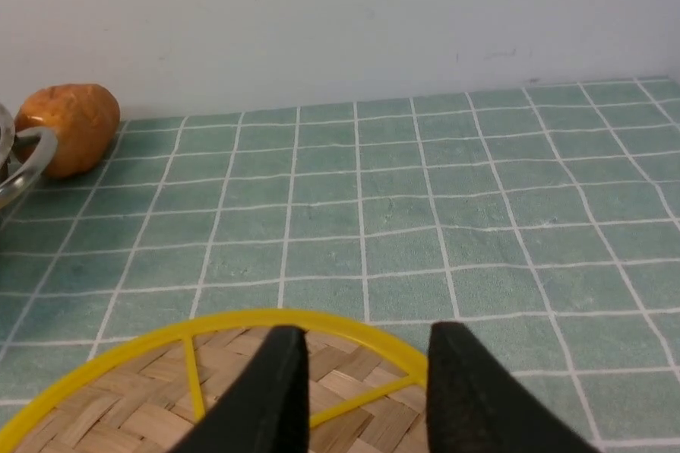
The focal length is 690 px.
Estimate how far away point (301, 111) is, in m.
0.523
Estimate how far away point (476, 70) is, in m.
0.517
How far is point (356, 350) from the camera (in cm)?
30.2
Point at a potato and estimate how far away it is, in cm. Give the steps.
Position in the image: (69, 118)
Opposite edges: (49, 87), (97, 164)
Apparent span = sqrt((97 - 49)^2 + (164 - 87)^2) = 91 px
Actual span: about 5.8 cm
Distance = focal length * actual span / apparent span = 690 * 5.8 / 91 = 44.0 cm
